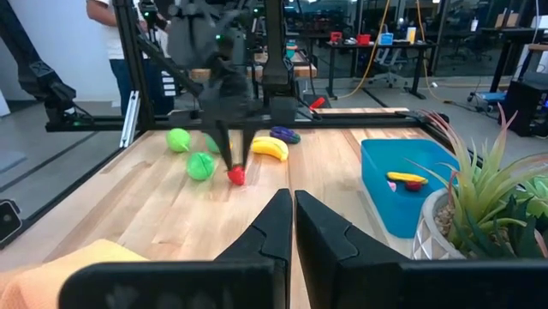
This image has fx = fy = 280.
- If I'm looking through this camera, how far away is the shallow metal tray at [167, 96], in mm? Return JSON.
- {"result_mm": null}
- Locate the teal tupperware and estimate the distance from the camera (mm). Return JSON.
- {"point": [383, 202], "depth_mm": 386}
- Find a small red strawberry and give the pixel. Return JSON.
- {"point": [235, 175]}
